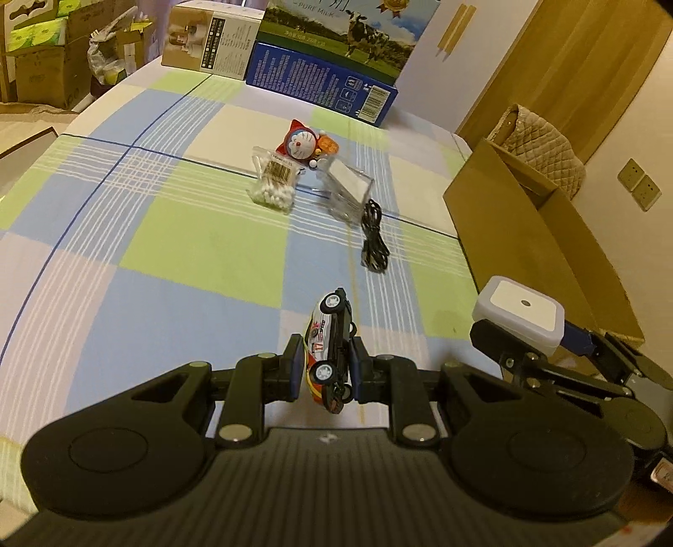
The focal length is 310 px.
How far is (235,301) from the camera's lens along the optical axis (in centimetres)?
25.2

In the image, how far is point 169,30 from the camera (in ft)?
1.342

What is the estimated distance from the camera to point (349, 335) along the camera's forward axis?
15.2 centimetres

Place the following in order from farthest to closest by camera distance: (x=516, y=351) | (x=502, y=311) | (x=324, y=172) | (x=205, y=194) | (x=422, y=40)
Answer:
(x=422, y=40), (x=324, y=172), (x=205, y=194), (x=502, y=311), (x=516, y=351)

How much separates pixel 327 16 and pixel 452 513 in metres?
0.608

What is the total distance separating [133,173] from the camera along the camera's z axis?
11.59 inches

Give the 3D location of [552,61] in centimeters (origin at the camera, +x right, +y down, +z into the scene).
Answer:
(61.2, -56.2, 54.9)

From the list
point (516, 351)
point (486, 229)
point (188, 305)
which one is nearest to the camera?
point (516, 351)

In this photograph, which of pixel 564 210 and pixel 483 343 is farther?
pixel 564 210

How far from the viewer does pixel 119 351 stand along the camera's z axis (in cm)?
18.6

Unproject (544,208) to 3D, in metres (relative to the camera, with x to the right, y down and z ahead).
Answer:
(0.419, -0.113, 0.495)

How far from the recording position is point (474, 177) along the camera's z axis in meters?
0.423

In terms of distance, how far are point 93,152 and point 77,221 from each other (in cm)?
12.1

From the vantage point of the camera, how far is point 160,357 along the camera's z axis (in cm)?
19.8

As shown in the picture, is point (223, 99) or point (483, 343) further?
point (223, 99)

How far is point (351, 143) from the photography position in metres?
0.499

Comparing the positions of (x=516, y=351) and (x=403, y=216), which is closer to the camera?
(x=516, y=351)

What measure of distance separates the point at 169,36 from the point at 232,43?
5.21 inches

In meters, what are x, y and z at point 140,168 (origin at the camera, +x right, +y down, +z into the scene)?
(-0.216, -0.113, 0.302)

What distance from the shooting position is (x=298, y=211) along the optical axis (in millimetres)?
353

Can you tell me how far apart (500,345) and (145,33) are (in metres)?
1.236

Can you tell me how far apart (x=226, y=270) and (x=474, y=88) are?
84.9 cm

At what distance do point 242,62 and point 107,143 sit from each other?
1.048 ft
